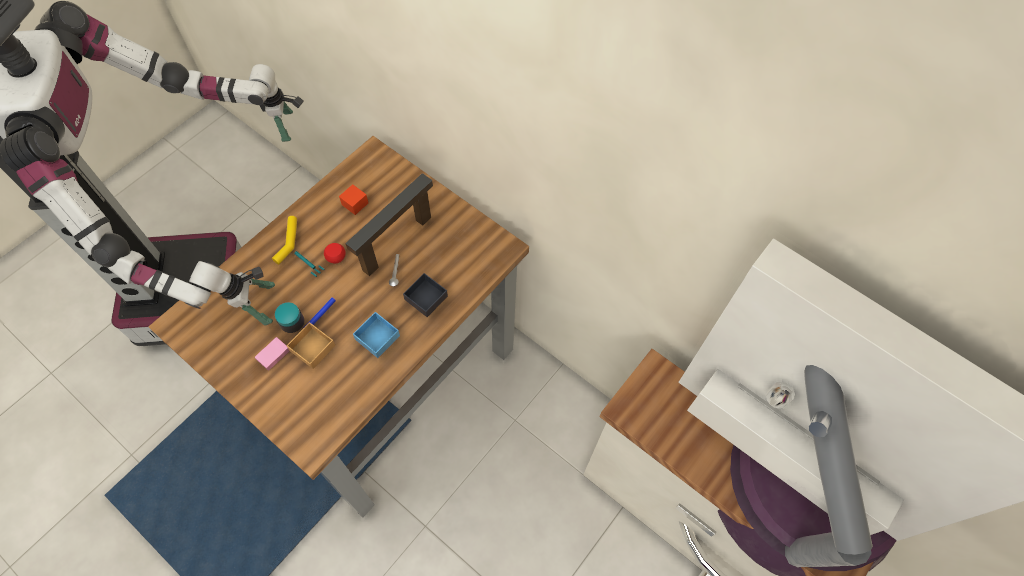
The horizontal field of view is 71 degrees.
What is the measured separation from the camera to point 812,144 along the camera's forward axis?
1269 millimetres

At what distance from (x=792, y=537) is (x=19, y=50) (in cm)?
220.5

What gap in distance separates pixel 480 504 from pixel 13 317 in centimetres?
202.2

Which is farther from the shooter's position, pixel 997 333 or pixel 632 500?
pixel 632 500

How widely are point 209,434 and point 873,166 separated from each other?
7.815 ft

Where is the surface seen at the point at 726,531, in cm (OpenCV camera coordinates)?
(61.1, 69.3, 205.5)

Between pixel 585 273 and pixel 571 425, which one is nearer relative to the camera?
pixel 585 273

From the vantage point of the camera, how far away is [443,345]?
287.1cm

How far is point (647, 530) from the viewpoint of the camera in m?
2.555

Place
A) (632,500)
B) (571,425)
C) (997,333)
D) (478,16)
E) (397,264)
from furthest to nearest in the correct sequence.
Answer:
(571,425) > (632,500) > (397,264) > (478,16) > (997,333)

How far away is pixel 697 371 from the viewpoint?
1.797 m

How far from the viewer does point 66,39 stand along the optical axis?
1.869 metres

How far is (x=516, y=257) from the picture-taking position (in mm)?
2163

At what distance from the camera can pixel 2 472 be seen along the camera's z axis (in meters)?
2.611

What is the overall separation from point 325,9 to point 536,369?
149.0 centimetres

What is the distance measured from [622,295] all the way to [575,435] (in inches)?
31.33

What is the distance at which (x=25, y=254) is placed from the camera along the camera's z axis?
3.031 meters

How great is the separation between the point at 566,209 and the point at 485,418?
106.1 cm

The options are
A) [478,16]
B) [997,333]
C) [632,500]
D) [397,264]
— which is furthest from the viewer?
[632,500]

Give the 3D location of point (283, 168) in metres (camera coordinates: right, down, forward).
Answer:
(-1.032, -0.540, 3.260)

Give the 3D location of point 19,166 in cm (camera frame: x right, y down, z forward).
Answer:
(-116.6, -28.8, 170.9)

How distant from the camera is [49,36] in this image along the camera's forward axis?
182.8cm

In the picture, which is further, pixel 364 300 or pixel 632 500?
pixel 632 500
